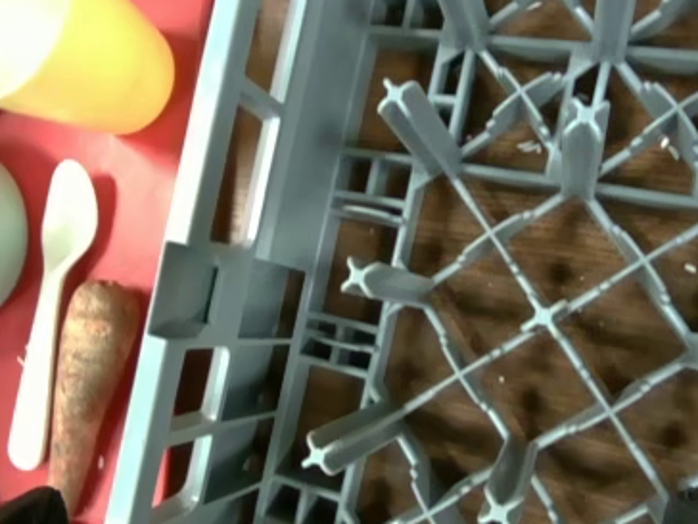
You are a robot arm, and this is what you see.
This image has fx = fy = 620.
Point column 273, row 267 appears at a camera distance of 9 inches.
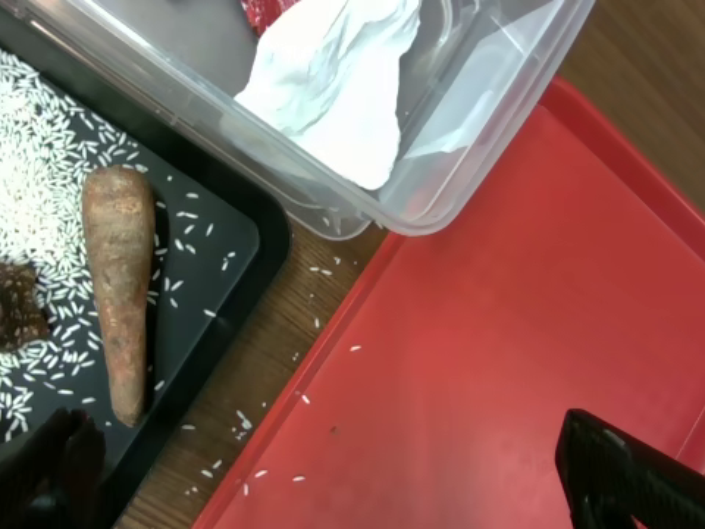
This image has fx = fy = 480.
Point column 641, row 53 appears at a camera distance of 13 inches.
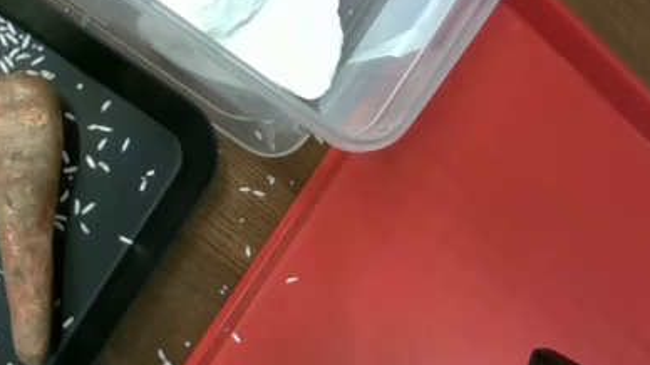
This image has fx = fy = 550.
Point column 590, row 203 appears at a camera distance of 14 inches.
